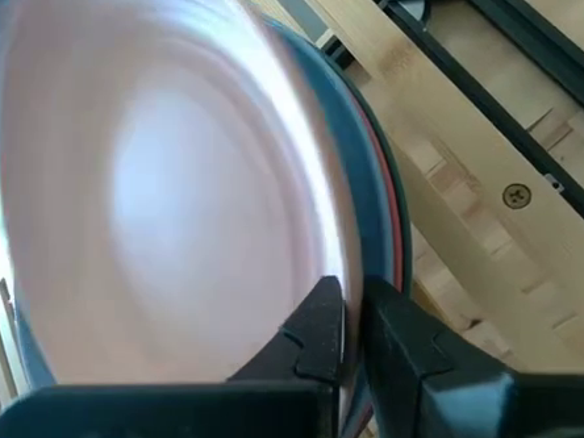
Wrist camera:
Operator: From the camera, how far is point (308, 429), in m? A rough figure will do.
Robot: The camera is 0.04m from point (308, 429).
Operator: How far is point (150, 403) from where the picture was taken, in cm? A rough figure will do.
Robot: I'd estimate 4cm.
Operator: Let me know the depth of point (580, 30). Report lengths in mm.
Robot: I'd say 276mm.
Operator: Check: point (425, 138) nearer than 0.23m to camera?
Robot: yes
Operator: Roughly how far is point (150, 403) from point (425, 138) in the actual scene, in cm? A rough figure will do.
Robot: They're about 15cm apart.
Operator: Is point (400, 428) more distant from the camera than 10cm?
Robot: no
